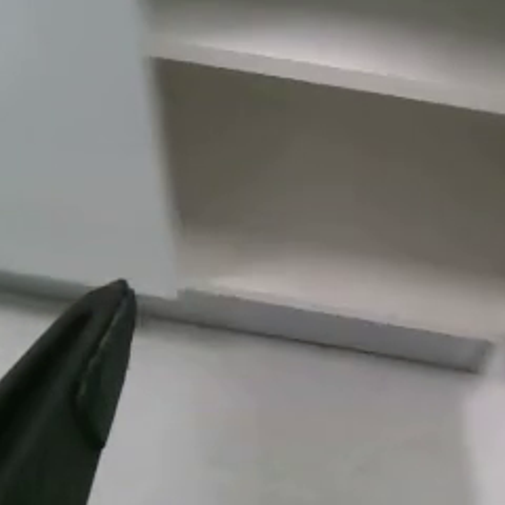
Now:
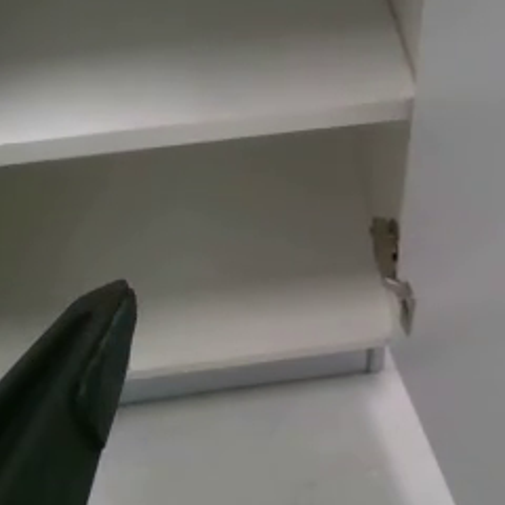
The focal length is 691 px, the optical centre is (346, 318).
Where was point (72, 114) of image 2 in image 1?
[342, 53]
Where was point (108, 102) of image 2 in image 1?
[371, 52]
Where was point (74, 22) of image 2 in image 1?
out of view
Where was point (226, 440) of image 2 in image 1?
[332, 389]
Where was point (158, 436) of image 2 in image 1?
[275, 368]
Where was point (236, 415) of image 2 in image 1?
[346, 371]
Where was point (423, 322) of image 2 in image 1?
out of view
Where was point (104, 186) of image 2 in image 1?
[294, 148]
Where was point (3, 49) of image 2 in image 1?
out of view
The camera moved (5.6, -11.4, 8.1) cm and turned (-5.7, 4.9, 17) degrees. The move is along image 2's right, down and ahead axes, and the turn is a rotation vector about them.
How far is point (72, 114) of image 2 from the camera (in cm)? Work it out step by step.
Match in image 1: (342, 53)
Lens distortion: small
Without the rotation = (342, 53) rotated by (5.7, -4.9, -17) degrees = (190, -9)
Disparity in y = -9 − 114 = -123 px
Pixels from centre = -9 − 318 = -327 px
Depth = (focal length × move down − pixels from centre × move ahead) / disparity = (691 × (-11.4) − (-327) × 8.1) / (-123) = (-7877.4 − (-2648.7)) / (-123) = -5228.7 / (-123) = 42.5 cm
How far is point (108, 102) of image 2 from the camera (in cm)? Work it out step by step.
Match in image 1: (371, 52)
Lens distortion: small
Without the rotation = (371, 52) rotated by (5.7, -4.9, -17) degrees = (219, -18)
Disparity in y = -18 − 102 = -120 px
Pixels from centre = -18 − 318 = -336 px
Depth = (focal length × move down − pixels from centre × move ahead) / disparity = (691 × (-11.4) − (-336) × 8.1) / (-120) = (-7877.4 − (-2721.6)) / (-120) = -5155.8 / (-120) = 43.0 cm
